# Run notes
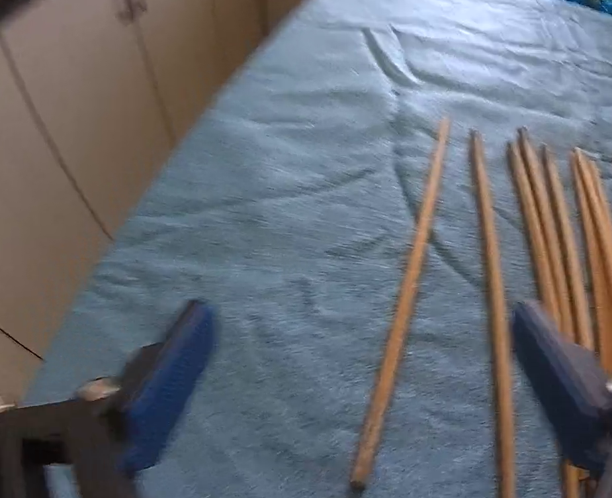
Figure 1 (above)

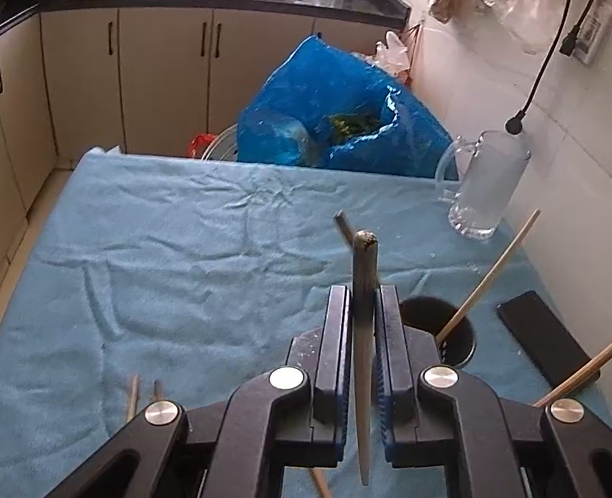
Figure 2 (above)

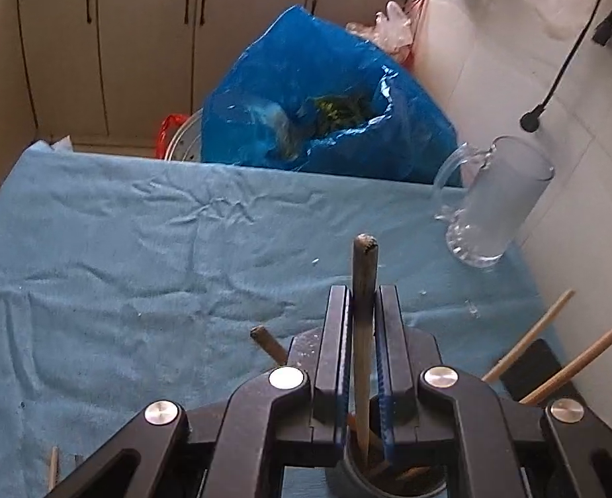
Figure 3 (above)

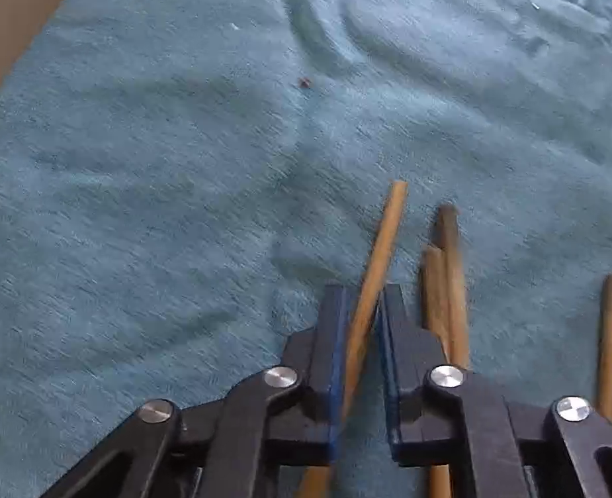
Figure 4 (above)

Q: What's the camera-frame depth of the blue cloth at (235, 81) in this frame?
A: 147 millimeters
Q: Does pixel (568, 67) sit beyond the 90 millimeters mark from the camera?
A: yes
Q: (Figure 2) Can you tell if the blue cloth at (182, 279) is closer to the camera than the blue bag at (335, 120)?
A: yes
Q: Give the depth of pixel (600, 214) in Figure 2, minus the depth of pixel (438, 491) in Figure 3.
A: 310 millimeters
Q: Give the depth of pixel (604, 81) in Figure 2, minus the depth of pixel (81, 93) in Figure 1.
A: -322 millimeters
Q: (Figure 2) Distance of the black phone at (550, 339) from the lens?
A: 447 millimeters
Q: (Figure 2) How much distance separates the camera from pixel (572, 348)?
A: 435 millimeters
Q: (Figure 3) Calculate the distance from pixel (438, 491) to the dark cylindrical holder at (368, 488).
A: 45 millimeters
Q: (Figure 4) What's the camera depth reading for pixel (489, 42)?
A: 165 millimeters
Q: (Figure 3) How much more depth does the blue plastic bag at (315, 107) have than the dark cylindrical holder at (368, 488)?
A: 543 millimeters
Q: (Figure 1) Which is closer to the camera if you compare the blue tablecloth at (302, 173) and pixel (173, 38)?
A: the blue tablecloth at (302, 173)
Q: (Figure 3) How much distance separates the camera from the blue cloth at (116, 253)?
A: 408 millimeters
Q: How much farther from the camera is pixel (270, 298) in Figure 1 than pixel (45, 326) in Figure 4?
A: 85 millimeters
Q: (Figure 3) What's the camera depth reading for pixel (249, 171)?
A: 522 millimeters
